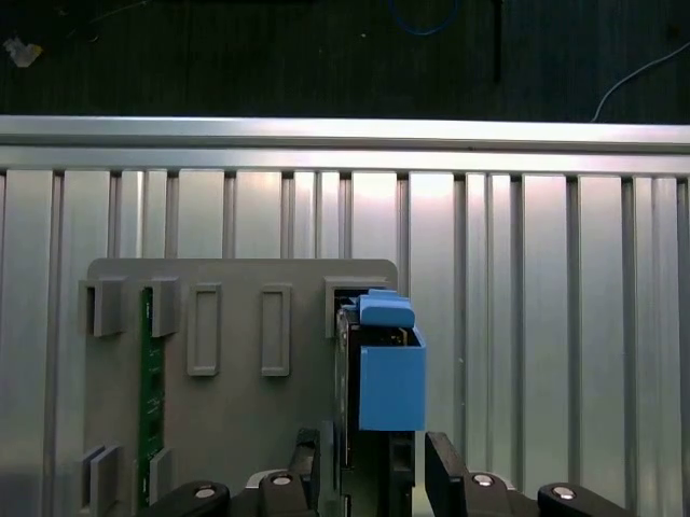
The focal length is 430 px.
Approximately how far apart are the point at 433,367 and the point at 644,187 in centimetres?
19.6

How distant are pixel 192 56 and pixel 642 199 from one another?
115.7 cm

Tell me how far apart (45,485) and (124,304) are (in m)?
0.135

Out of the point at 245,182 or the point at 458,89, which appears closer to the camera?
the point at 245,182

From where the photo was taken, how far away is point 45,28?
3.694 feet

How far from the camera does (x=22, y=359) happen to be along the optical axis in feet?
0.935

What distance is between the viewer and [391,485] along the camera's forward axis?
0.131 m

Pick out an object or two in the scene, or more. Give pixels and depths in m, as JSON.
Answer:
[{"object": "disk", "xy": [384, 388], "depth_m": 0.132}]

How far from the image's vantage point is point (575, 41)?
46.08 inches

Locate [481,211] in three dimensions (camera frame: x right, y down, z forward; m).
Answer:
(0.095, -0.036, 0.297)

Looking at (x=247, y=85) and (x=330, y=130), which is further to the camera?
(x=247, y=85)

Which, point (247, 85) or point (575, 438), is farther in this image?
point (247, 85)

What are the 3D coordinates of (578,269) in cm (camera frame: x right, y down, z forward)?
(16.4, 0.4, 29.7)

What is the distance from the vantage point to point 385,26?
3.767 ft

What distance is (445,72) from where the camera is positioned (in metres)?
1.150

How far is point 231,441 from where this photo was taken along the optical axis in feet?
0.917

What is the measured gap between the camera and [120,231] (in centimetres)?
28.9

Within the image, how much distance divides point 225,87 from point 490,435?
1.108 m
